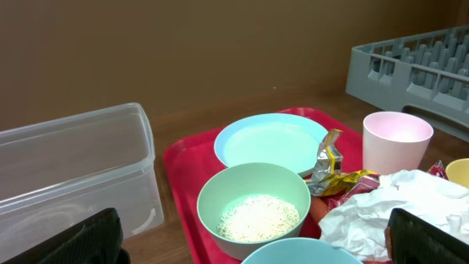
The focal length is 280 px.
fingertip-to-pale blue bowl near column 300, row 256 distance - 17 centimetres.
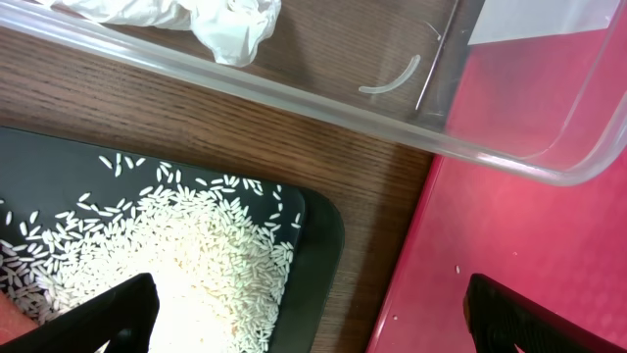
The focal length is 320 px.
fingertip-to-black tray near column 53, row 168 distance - 14 centimetres.
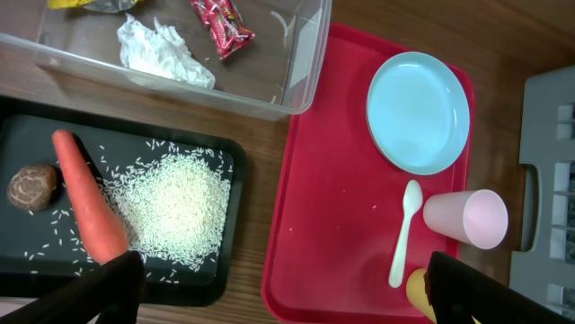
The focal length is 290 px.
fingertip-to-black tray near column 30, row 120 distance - 36 centimetres.
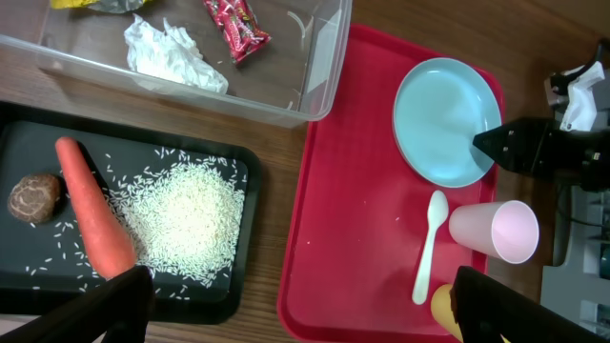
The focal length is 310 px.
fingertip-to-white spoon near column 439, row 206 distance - 39 centimetres.
